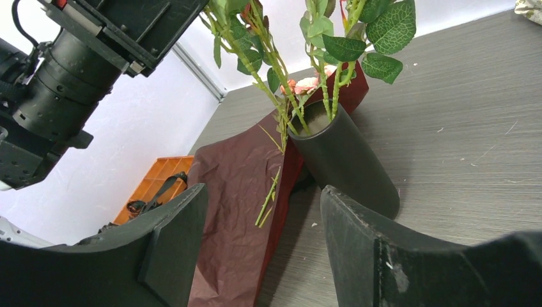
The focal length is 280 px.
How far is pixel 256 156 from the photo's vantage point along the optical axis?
0.726 meters

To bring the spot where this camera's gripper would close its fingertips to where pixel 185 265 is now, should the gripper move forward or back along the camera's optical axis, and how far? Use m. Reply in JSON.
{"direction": "back", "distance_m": 0.038}

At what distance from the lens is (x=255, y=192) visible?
63.9 cm

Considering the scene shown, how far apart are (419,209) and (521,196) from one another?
4.63 inches

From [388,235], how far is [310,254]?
0.416m

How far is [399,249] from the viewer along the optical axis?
62mm

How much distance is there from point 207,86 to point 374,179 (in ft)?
3.068

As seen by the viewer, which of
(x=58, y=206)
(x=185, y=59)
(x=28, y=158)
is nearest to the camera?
(x=28, y=158)

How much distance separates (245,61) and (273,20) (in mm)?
596

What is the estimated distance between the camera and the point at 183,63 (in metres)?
1.074

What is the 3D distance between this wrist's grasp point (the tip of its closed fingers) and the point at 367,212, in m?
0.062

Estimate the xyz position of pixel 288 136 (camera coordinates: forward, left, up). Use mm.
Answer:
(355, -26, 26)

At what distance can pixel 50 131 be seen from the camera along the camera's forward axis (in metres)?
0.271

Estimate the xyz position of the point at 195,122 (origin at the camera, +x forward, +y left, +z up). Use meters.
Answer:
(1.119, 0.292, 0.140)

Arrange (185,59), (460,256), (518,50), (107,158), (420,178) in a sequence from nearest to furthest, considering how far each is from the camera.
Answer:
(460,256) → (420,178) → (518,50) → (107,158) → (185,59)

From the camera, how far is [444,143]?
45.2 centimetres

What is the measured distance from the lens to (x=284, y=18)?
0.790m

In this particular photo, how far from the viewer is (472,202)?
1.234 feet

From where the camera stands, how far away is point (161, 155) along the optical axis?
1.002 meters

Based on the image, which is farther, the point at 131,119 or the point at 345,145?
the point at 131,119

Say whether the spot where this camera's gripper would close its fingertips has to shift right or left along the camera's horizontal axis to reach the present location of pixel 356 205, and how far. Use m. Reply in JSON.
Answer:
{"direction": "right", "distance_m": 0.037}

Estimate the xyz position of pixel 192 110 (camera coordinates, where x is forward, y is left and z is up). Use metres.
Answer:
(1.106, 0.301, 0.185)

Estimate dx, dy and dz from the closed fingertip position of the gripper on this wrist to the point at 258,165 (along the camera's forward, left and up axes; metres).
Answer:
(0.548, 0.021, -0.004)

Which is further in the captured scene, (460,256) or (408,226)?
(408,226)

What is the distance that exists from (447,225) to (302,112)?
0.848 feet

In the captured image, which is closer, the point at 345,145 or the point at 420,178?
the point at 345,145

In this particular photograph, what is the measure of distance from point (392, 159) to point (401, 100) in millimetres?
149
